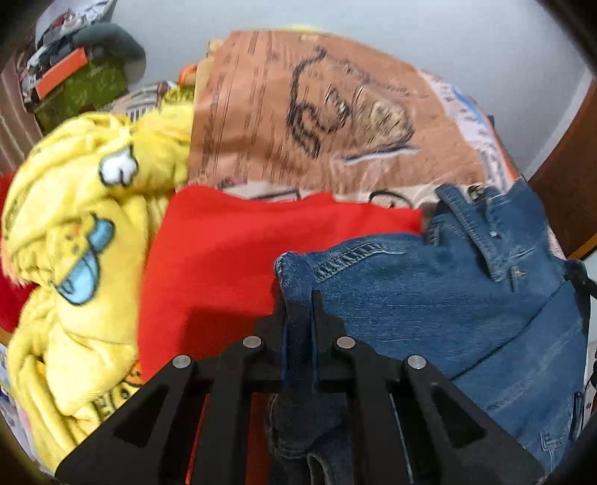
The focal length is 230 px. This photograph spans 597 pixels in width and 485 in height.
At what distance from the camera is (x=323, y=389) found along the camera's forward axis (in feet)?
0.212

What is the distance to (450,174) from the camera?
25.0 cm

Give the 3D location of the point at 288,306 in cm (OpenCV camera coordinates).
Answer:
(-0.5, 3.0, 10.3)

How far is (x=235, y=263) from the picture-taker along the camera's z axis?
13.9cm

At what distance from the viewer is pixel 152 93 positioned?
0.451 meters

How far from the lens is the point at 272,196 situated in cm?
26.1

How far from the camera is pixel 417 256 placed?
159 millimetres

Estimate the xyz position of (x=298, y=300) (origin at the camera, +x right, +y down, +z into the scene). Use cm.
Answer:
(0.0, 2.9, 10.8)

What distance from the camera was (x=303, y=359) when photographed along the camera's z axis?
9.5cm

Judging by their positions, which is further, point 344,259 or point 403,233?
point 403,233

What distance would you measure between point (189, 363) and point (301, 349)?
0.052 m

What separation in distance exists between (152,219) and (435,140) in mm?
381

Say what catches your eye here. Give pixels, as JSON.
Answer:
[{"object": "denim jacket", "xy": [428, 297]}]

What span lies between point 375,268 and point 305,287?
0.193 feet

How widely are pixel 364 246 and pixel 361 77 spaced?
307mm

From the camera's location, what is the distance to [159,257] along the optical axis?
13.0 centimetres

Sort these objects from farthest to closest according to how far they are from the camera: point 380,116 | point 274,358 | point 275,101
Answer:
point 380,116 → point 275,101 → point 274,358

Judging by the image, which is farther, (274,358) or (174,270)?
(174,270)
